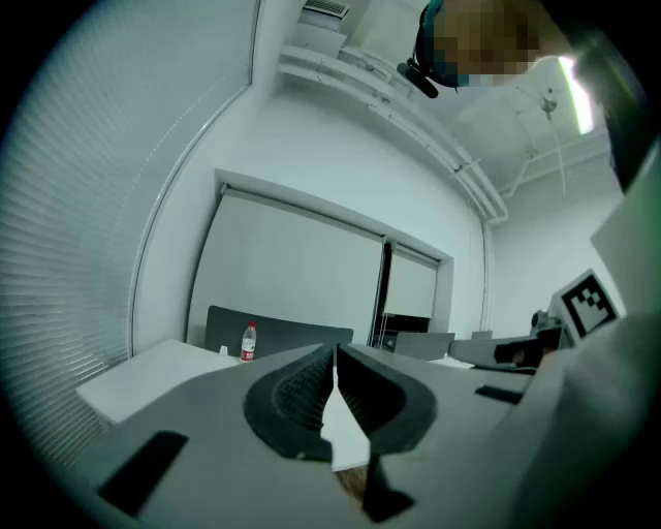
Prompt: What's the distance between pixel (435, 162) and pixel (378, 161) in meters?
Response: 0.84

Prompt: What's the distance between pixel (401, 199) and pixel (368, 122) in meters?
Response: 0.86

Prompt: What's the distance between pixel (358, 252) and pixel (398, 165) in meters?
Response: 0.96

